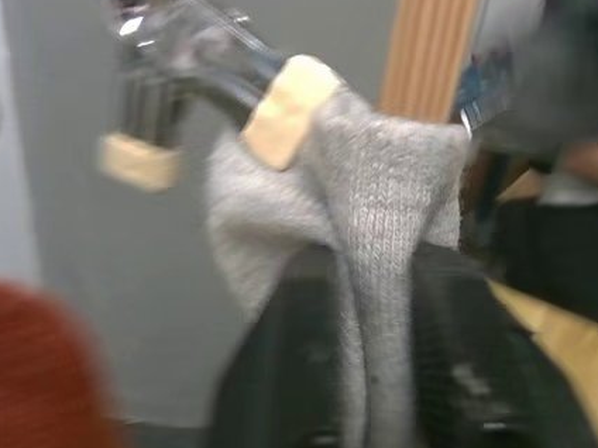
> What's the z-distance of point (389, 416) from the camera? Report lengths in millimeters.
approximately 79 mm
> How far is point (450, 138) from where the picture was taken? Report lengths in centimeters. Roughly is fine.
approximately 9 cm
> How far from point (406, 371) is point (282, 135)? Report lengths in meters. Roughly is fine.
approximately 0.04 m
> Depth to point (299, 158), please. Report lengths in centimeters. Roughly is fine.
approximately 9 cm
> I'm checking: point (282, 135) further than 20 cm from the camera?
no
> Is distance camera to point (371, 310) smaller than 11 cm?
yes
